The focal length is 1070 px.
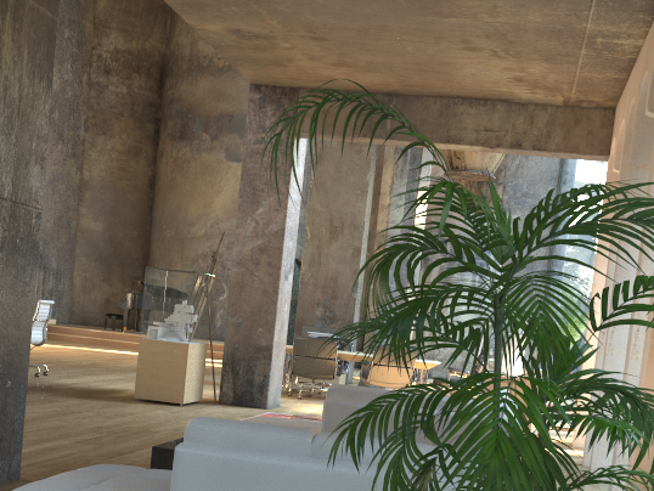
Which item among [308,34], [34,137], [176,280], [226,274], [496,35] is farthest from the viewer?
[176,280]

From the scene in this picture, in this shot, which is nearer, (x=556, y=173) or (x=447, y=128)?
(x=447, y=128)

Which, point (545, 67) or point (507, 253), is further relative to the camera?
point (545, 67)

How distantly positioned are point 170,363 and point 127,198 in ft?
55.9

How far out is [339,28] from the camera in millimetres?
10334

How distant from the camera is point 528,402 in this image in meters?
2.61

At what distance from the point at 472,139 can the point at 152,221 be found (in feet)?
57.2

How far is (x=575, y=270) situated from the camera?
42.1 m

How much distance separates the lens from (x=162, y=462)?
5763 mm

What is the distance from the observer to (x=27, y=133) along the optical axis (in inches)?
246

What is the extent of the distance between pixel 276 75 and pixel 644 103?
457 centimetres

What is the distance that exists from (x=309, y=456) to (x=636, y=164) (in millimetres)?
6262

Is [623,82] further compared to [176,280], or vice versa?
[176,280]

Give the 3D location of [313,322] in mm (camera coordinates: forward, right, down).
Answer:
(19884, -261, 1437)

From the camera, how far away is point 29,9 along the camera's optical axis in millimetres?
6205

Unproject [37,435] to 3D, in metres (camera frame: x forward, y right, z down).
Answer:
(8.39, -2.32, 1.51)

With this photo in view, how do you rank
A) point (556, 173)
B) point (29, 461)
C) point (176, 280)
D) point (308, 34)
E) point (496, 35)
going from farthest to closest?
point (176, 280) → point (556, 173) → point (308, 34) → point (496, 35) → point (29, 461)

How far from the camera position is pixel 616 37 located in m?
9.64

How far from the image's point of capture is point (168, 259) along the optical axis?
27.7 m

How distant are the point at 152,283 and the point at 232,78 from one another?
13.4 meters

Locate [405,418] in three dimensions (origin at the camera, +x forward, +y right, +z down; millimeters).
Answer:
(2818, 209, 460)

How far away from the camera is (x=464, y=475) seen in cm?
252

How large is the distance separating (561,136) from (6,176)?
25.9ft
